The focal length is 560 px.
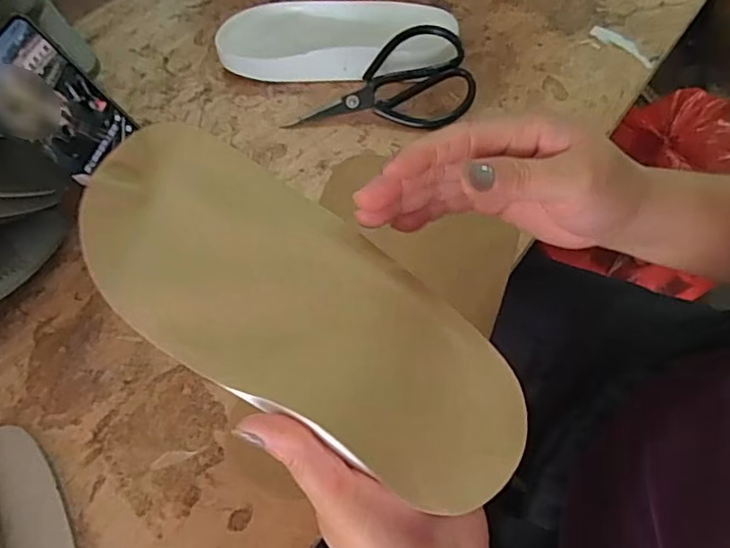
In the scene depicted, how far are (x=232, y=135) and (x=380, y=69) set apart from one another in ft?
0.497

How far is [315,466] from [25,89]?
0.325 metres

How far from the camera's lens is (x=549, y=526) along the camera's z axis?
0.413m

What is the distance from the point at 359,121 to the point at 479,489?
0.360 meters

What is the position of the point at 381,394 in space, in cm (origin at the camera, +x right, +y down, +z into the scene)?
(0.7, 5.1, 23.6)

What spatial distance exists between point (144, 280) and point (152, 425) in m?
0.163

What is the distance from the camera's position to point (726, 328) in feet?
1.587

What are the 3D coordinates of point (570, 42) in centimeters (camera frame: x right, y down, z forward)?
(20.2, -22.8, 54.4)

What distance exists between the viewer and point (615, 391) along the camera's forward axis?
43.1cm

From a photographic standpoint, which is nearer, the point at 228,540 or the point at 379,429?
the point at 379,429

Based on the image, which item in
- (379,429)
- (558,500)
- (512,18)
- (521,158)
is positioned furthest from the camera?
(512,18)

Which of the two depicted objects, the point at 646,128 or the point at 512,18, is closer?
the point at 512,18

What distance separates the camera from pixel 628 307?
0.522 metres

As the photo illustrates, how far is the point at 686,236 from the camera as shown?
12.59 inches

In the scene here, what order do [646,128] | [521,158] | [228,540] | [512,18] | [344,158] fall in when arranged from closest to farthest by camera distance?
[521,158] → [228,540] → [344,158] → [512,18] → [646,128]

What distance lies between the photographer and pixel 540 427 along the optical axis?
1.556 feet

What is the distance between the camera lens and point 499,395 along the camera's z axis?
25.9 centimetres

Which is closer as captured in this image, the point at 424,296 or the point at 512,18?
the point at 424,296

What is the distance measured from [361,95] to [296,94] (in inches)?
2.83

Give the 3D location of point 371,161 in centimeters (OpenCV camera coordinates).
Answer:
(0.6, -9.8, 48.7)

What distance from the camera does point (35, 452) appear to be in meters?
0.375

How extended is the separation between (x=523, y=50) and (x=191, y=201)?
40.0 cm

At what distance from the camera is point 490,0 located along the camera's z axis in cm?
58.8
